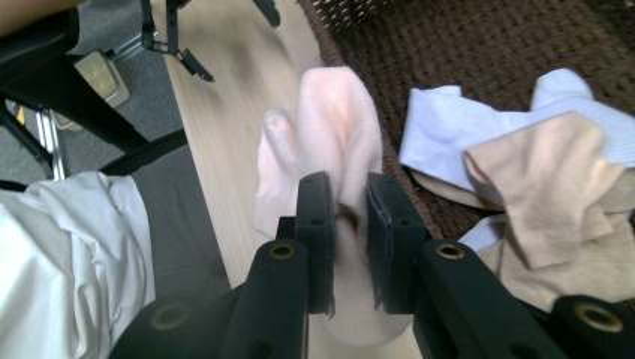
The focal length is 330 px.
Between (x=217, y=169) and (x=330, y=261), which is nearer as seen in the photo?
(x=330, y=261)

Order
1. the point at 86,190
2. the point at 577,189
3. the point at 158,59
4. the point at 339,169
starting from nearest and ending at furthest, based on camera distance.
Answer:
the point at 339,169
the point at 577,189
the point at 86,190
the point at 158,59

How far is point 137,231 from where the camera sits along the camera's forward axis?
1.372ft

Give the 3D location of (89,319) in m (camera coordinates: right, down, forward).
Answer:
(-0.230, 0.142, 0.326)

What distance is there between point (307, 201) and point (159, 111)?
132.4cm

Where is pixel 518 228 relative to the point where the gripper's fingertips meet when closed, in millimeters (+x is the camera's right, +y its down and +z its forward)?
(136, 29, 120)

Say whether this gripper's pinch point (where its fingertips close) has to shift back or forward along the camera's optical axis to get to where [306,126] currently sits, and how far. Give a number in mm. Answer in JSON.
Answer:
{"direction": "forward", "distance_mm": 21}

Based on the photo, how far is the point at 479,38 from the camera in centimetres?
31.6

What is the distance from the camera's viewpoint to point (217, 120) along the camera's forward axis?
0.37 meters

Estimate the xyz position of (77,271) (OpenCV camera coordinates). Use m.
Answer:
(-0.250, 0.097, 0.337)

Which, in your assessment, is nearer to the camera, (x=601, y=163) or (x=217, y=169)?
(x=601, y=163)

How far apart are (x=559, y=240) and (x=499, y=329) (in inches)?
8.74

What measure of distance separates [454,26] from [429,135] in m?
0.13

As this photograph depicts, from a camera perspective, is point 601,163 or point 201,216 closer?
point 601,163

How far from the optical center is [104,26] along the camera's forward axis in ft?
4.74

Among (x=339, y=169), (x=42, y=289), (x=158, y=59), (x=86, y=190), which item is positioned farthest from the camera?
(x=158, y=59)

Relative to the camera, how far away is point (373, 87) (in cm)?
32.9

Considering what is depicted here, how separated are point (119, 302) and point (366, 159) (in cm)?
37.4

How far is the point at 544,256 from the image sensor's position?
0.22 m

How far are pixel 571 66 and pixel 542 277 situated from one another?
0.19 metres

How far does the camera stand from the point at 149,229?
0.42 meters

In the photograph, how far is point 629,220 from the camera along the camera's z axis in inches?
9.87

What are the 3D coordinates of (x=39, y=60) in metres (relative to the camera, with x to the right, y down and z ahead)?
(-0.296, -0.127, 0.345)

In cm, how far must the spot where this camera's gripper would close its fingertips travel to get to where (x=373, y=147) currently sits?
2.2

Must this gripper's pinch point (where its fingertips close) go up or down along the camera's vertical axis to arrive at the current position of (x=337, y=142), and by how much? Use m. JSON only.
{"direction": "up", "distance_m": 0.021}

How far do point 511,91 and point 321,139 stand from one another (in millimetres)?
253

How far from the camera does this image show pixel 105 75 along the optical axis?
1258mm
